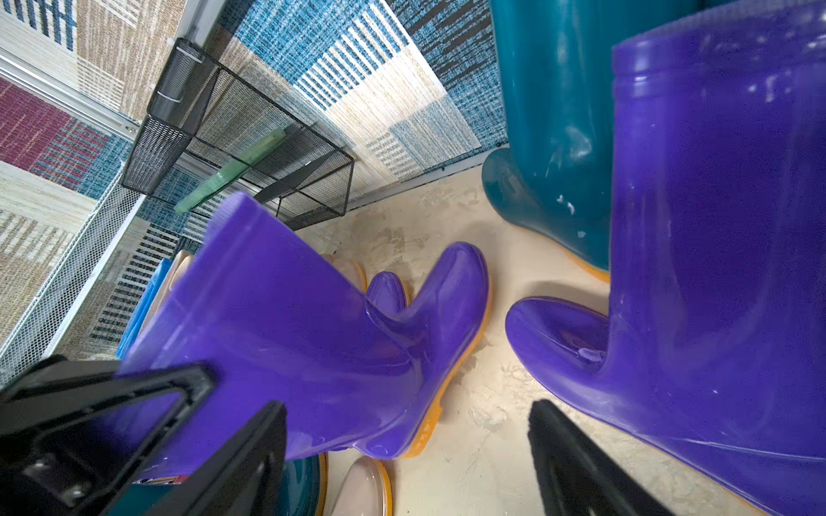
> Tell me how far into the scene the tall purple rain boot @ (x=262, y=312) sits, measured from the camera. [cm] Just the number.
17.8
> Give the horizontal offset in the image from the fingertips to the tall purple rain boot @ (x=262, y=312). [cm] Just the number. Positive means right.
-9.1
